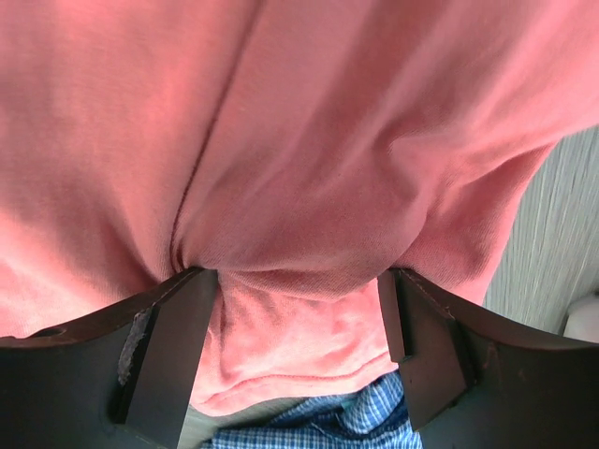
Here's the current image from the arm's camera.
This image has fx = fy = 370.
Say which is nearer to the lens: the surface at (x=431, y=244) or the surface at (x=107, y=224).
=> the surface at (x=107, y=224)
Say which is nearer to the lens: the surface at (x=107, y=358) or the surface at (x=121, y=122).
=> the surface at (x=107, y=358)
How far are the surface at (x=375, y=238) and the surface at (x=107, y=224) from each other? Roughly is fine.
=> approx. 0.09 meters
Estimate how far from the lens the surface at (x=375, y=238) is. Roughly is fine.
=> approx. 0.13 meters
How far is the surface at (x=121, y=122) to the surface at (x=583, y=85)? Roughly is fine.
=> approx. 0.14 meters
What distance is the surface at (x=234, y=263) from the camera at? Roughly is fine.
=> approx. 0.13 meters
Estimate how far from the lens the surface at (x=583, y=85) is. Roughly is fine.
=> approx. 0.12 meters
